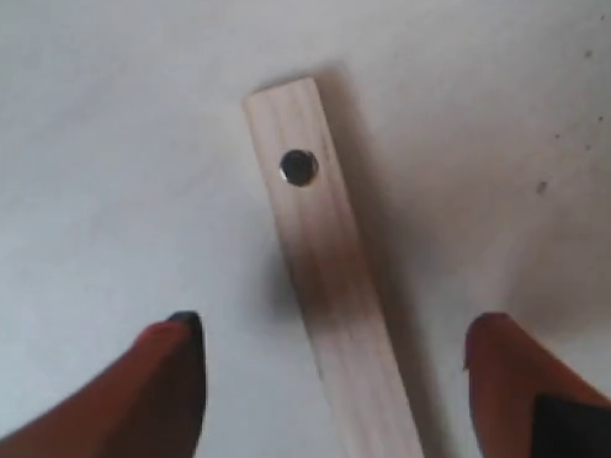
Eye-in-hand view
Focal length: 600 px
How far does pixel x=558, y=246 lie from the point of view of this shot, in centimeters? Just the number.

13.5

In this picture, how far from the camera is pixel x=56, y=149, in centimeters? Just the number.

13.9

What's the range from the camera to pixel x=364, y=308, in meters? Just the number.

0.136

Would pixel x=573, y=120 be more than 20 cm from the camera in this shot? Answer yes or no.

No.

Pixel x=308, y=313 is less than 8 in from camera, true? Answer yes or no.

Yes.

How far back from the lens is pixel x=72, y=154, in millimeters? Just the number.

139

